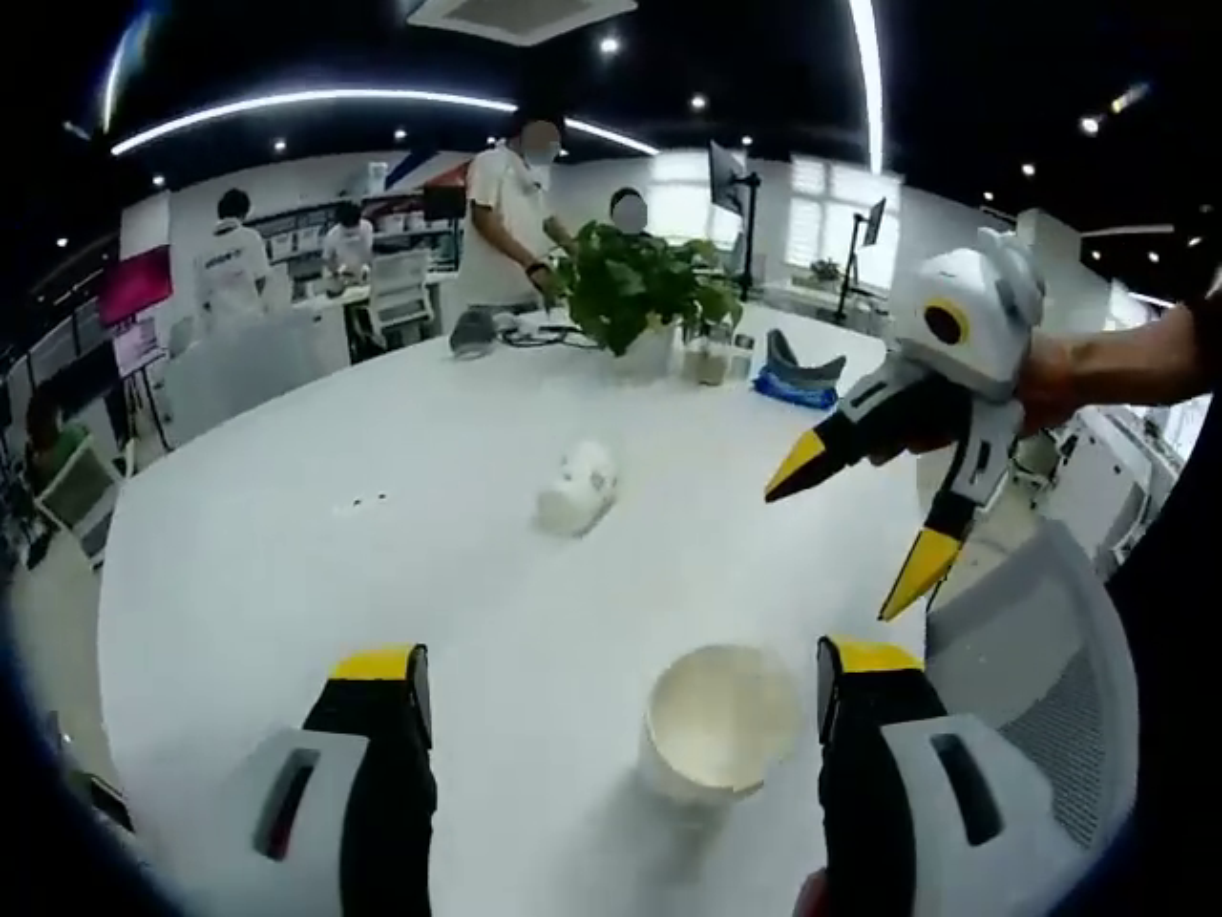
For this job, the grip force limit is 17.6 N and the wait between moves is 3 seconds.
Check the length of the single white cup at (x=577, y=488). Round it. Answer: I'd say 0.10 m.
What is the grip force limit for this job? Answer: 17.6 N
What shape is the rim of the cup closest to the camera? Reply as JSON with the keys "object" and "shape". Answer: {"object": "cup rim", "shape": "round"}
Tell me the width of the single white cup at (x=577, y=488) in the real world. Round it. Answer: Approximately 0.06 m.
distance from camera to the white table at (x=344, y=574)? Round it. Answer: Depth: 0.32 m.
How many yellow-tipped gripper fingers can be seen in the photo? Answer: There are four yellow-tipped gripper fingers.
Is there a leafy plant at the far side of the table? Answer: Yes, there is.
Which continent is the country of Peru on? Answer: Peru is in South America.
